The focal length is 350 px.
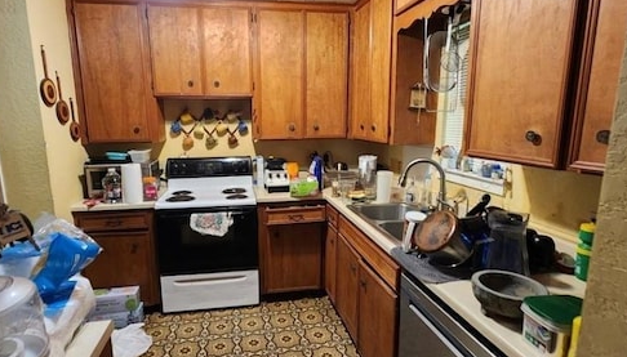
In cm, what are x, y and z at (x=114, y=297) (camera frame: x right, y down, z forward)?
(-138, 82, 231)

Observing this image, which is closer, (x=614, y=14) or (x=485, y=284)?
(x=614, y=14)

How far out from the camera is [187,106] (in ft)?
9.59

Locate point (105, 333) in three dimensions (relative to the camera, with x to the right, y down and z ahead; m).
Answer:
(-0.61, 0.45, 0.97)

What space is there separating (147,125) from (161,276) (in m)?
1.15

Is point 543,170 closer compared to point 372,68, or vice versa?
point 543,170

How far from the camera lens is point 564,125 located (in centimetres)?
114

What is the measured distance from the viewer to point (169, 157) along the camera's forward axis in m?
2.94

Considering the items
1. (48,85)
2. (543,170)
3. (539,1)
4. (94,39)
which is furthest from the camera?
(94,39)

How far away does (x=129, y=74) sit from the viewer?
2516mm

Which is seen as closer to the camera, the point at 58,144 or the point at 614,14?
the point at 614,14

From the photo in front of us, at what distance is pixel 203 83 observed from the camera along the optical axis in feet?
8.70

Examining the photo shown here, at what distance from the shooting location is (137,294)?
2.39 meters

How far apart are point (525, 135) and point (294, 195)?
165 centimetres

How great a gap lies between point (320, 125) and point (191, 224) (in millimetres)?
1303

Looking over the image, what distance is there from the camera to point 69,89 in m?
2.34

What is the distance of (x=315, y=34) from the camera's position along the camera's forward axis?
2782mm

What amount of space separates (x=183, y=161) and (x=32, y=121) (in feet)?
3.53

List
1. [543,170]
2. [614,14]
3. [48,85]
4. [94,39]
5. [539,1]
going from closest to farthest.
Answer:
[614,14] < [539,1] < [543,170] < [48,85] < [94,39]

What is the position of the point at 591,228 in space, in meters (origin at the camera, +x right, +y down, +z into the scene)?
(0.93, 0.17, 1.23)

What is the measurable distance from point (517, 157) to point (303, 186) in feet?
5.14

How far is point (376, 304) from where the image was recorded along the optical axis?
5.94 ft

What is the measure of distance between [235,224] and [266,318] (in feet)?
2.41
